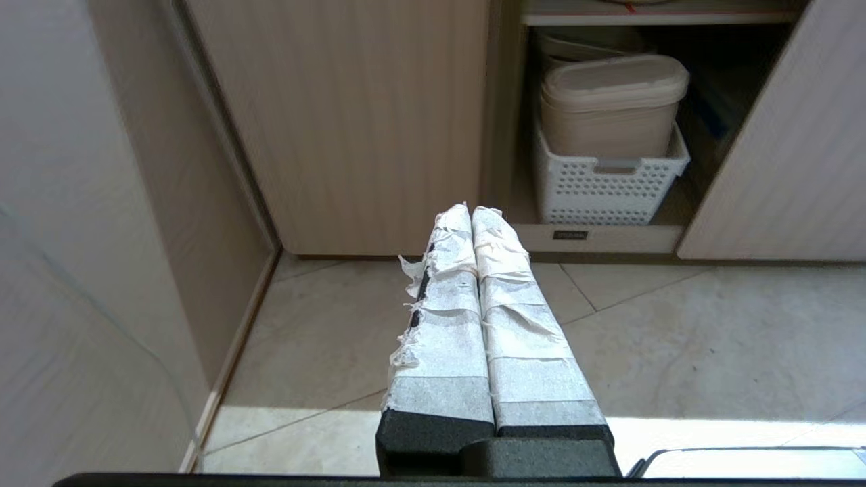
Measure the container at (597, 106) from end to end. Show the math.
Actual size ≈ 22.8 cm
Edges: (540, 106), (676, 106)
Size in pixels = 676 − 540 = 136 px
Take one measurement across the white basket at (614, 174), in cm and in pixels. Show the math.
Actual size ≈ 26.2 cm
Edges: (536, 173), (679, 175)
Size in pixels = √((679 − 536)² + (175 − 173)²) = 143 px
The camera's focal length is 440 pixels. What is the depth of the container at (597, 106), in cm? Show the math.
Depth = focal length × actual size / size in pixels = 440 × 22.8 / 136 = 73.8 cm
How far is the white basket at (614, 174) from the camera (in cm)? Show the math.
Depth = focal length × actual size / size in pixels = 440 × 26.2 / 143 = 80.6 cm
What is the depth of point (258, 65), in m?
0.661
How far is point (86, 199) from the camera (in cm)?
48.7
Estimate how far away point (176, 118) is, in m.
0.650
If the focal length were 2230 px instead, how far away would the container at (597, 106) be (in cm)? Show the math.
Depth = focal length × actual size / size in pixels = 2230 × 22.8 / 136 = 373.9 cm
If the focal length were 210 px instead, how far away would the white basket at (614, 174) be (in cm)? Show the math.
Depth = focal length × actual size / size in pixels = 210 × 26.2 / 143 = 38.5 cm
